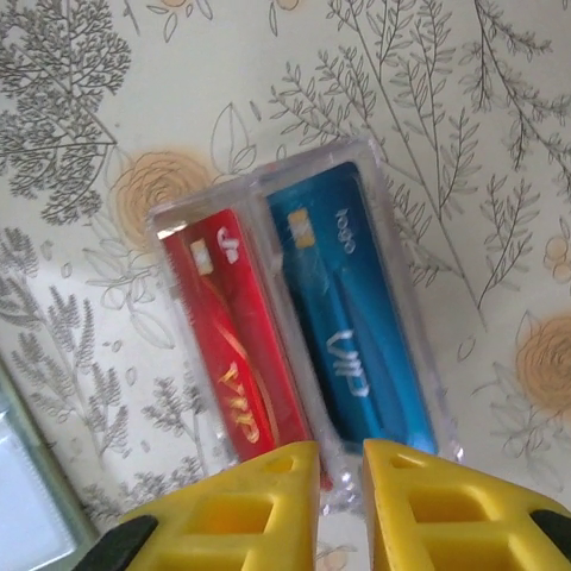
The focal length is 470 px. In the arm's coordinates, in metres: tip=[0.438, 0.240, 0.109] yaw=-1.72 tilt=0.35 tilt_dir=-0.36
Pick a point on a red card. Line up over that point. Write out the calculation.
Red card: pixel (232, 358)
Going straight down, the gripper lands at: (328, 388)
Error right in the picture ≈ -0.030 m
Error up in the picture ≈ 0.006 m
Picture right, in the arm's axes = (cos(yaw), sin(yaw)) = (cos(-1.72), sin(-1.72)) = (-0.149, -0.989)
Picture up, in the arm's axes = (-sin(yaw), cos(yaw)) = (0.989, -0.149)
Move = error right × picture right + error up × picture up = -0.030 × (-0.149, -0.989) + 0.006 × (0.989, -0.149) = (0.010, 0.029) m
Target = tip + move = (0.438, 0.240) + (0.010, 0.029) = (0.448, 0.269) m
Length of the move = √(0.010² + 0.029²) = 0.031 m
Lined up before moving (within 0.02 m)? 0.031 ≥ 0.02, so no
